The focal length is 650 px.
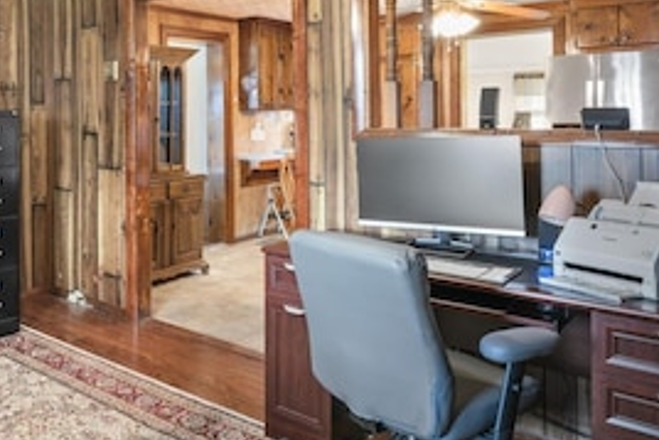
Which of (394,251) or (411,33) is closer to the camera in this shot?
(394,251)

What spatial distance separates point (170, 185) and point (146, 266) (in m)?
1.06

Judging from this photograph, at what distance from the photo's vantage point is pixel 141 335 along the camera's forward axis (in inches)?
162

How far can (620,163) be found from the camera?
2.87m

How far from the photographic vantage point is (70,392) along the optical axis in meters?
3.22

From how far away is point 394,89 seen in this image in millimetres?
3406

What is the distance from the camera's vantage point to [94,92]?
14.4 ft

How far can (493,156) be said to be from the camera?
2896mm

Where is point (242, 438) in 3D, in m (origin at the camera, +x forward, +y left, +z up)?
(2.98, 0.41, -0.92)

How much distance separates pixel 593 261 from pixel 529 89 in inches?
202

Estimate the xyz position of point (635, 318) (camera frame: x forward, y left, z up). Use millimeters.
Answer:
(2292, -859, -261)

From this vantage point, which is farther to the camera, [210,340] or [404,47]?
[404,47]

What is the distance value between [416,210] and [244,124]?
13.7ft

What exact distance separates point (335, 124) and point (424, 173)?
1.99 ft

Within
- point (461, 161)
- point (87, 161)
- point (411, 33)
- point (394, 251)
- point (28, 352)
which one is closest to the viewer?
point (394, 251)

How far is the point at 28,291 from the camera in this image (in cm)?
472

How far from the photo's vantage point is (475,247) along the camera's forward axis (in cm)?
313

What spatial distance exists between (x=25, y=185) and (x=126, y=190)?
938 millimetres

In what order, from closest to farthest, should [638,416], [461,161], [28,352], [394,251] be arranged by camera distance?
[394,251] → [638,416] → [461,161] → [28,352]

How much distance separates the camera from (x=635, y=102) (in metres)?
3.69

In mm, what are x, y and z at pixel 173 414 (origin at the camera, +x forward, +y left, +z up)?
(3119, 754, -892)

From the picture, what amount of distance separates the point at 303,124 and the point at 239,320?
1673 millimetres

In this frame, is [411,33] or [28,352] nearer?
[28,352]
